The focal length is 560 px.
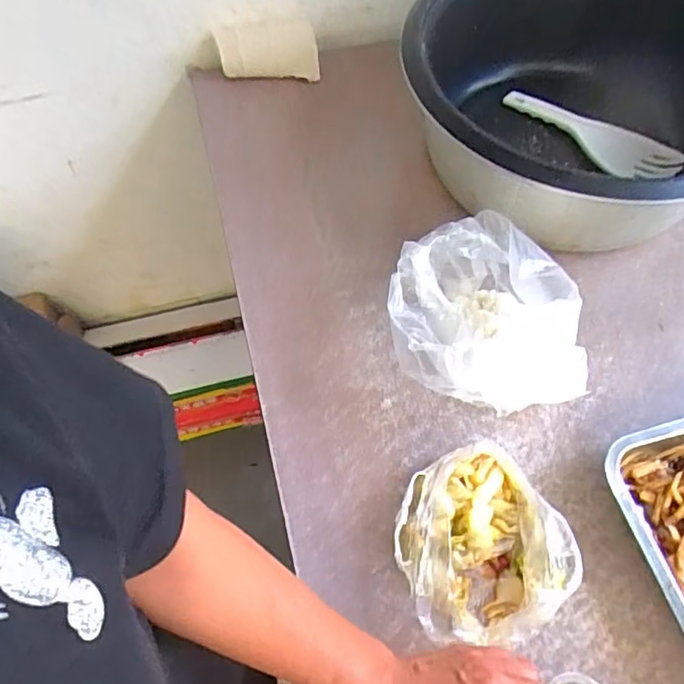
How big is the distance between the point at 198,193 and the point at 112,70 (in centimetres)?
24.0

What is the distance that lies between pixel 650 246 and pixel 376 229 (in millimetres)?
368

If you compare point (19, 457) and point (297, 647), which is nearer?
point (19, 457)

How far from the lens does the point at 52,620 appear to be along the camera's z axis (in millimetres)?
196

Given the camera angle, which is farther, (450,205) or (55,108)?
(55,108)

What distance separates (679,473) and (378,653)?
13.35 inches

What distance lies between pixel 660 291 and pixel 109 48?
841 mm

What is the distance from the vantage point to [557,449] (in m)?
0.553

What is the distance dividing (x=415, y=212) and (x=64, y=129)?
0.592 m

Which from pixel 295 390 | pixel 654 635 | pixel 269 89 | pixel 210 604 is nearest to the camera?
pixel 210 604

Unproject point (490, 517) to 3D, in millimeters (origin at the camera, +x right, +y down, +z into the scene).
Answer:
(135, 159, 495)

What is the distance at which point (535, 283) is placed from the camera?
521mm

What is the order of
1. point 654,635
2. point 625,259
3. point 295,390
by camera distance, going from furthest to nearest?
point 625,259 → point 295,390 → point 654,635

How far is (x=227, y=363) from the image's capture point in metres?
1.189

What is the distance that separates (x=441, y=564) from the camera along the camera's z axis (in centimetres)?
47.6

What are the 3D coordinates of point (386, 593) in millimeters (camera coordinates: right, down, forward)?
(40, 223, 485)

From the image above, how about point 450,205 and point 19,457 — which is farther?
point 450,205

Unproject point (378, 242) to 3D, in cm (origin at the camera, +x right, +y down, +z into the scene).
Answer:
(5.5, -14.5, 82.2)

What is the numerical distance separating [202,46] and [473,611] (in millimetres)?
796

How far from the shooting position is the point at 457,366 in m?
0.468

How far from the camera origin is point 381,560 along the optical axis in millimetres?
501

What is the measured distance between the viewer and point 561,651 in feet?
1.519

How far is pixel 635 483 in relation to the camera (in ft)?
1.703
